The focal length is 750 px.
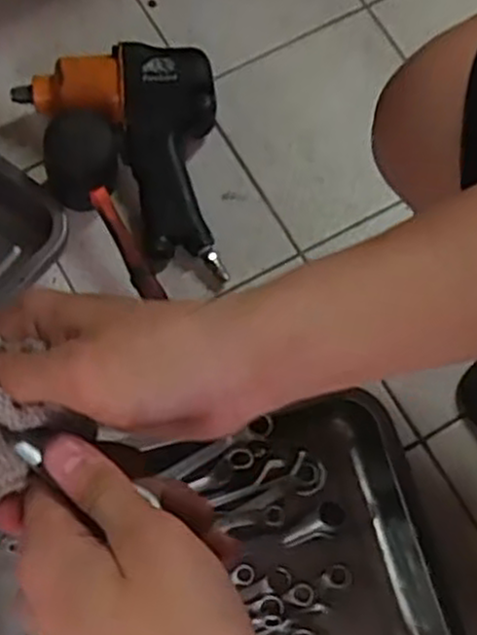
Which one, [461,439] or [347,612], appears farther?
[461,439]

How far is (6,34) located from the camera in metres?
0.759

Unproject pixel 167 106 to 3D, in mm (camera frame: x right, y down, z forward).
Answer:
(-65, -188, 698)

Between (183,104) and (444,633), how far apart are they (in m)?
0.500

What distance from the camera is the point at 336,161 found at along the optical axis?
29.93 inches

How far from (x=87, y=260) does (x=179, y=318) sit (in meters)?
0.441

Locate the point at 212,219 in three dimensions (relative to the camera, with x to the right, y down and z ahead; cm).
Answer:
(-2.5, -9.0, 71.8)

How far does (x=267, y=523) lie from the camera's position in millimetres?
605

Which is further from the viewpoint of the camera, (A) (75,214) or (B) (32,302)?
(A) (75,214)

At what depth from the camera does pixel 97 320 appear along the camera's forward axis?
270 millimetres

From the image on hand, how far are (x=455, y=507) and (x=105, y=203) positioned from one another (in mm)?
399

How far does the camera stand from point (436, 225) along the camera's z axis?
30.9 cm

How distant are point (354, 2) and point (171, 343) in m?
0.650

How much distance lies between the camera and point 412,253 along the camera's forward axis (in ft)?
0.996

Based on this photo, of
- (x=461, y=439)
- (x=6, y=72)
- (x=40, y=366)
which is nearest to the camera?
(x=40, y=366)

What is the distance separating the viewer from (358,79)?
0.781 metres

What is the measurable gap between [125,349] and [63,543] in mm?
70

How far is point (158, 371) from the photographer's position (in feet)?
0.877

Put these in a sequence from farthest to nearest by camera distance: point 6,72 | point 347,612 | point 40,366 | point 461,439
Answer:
point 6,72 > point 461,439 > point 347,612 > point 40,366

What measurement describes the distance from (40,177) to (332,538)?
0.407 m

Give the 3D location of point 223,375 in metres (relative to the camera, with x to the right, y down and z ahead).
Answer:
(-0.006, 0.022, 0.277)

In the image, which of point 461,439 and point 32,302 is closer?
point 32,302

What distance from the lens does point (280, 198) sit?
0.734 meters
